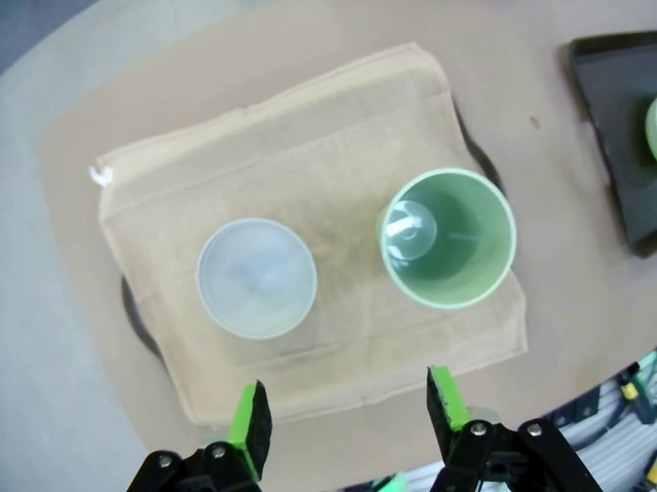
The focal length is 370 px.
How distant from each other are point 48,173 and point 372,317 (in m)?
0.420

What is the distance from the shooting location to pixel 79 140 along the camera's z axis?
0.359 meters

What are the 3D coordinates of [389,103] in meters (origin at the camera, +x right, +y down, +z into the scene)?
(0.071, -0.158, 0.363)

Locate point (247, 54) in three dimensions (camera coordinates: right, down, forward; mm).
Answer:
(-81, -218, 362)

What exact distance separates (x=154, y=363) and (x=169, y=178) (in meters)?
0.213

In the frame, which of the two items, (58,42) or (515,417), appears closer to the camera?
(58,42)

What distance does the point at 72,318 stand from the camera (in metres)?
0.382

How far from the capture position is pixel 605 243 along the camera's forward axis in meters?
0.416

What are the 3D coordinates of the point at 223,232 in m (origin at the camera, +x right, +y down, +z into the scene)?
(-0.098, -0.022, 0.363)

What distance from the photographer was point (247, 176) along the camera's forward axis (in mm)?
368

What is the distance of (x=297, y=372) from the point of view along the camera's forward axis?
396 millimetres

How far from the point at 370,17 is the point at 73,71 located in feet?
1.200

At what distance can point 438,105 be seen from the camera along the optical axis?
37.0cm

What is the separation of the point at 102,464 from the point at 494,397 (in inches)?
21.90

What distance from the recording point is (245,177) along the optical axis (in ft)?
1.208

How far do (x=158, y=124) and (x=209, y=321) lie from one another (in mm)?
223

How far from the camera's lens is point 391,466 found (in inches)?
17.01

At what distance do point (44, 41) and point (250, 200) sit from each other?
1.247 ft

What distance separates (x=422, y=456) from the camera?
1.422ft
